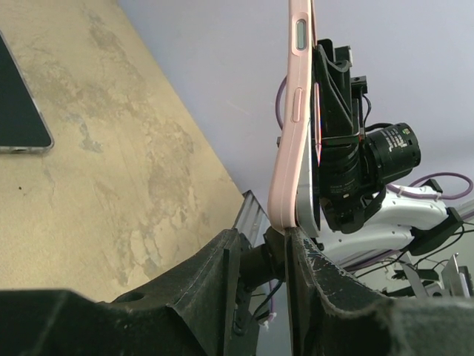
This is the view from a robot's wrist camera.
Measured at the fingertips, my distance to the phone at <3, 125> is 11 inches.
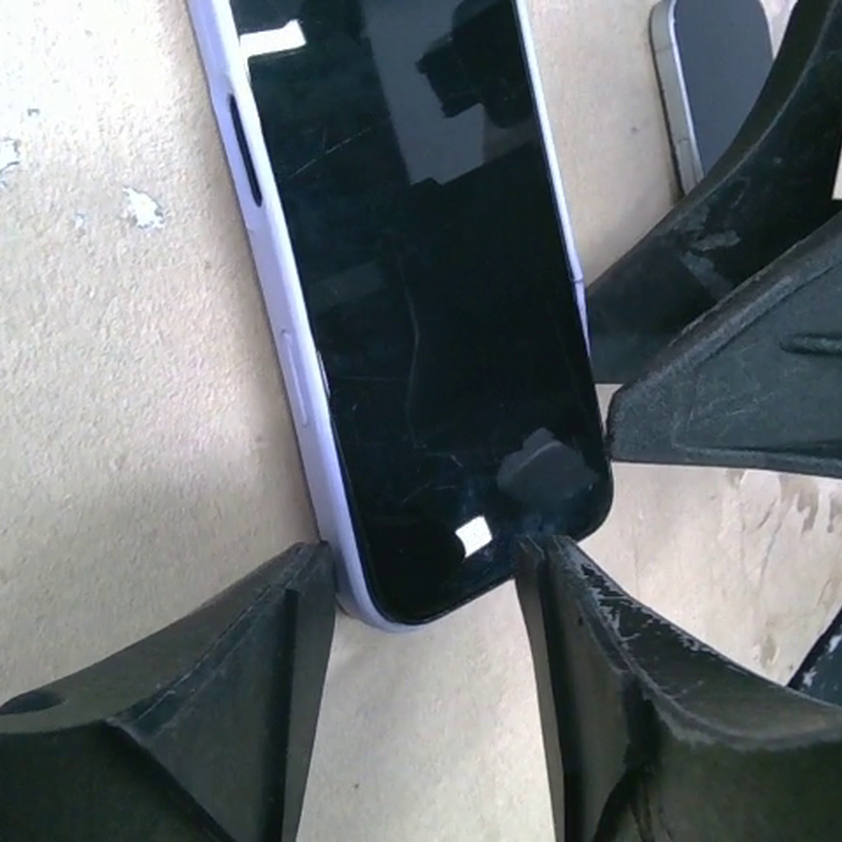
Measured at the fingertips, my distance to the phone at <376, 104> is 4 inches.
